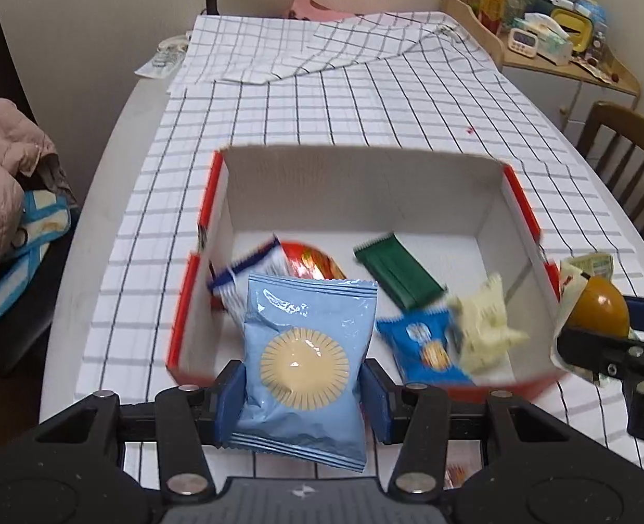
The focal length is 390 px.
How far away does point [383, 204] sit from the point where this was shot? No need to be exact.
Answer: About 39 centimeters.
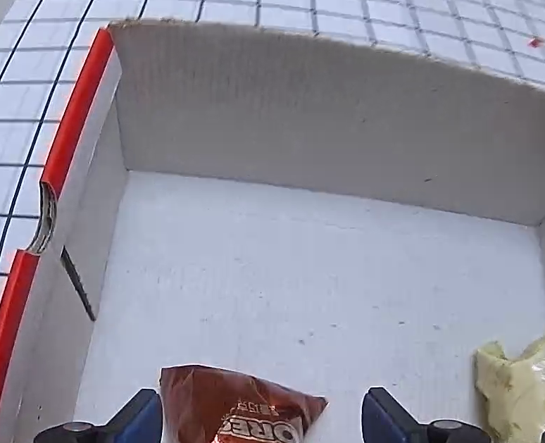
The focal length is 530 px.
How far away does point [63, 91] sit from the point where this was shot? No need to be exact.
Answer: About 35 centimeters.
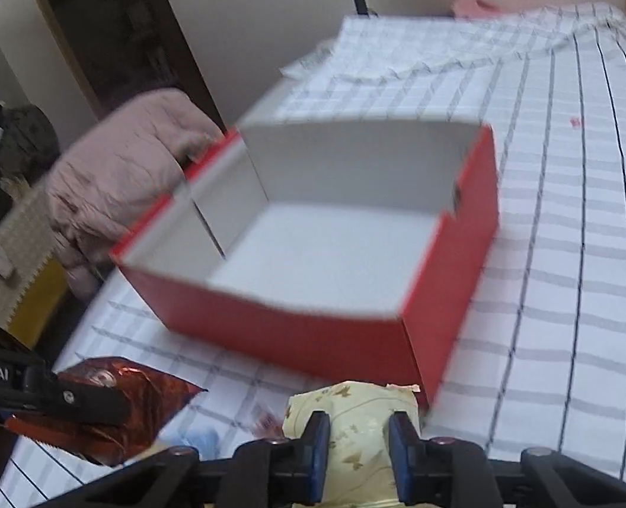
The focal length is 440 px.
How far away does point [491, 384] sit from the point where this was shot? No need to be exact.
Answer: About 28 centimeters.
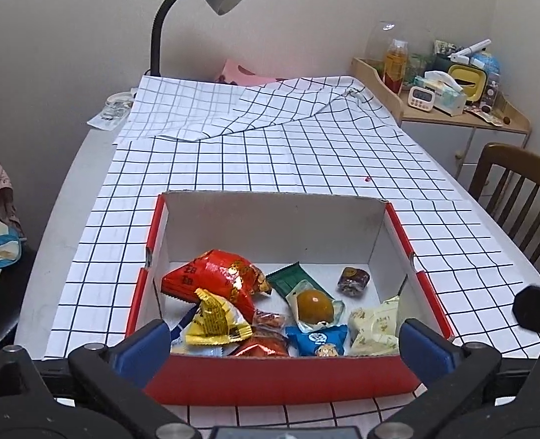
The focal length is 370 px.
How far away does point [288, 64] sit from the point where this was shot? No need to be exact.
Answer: About 114 centimeters.
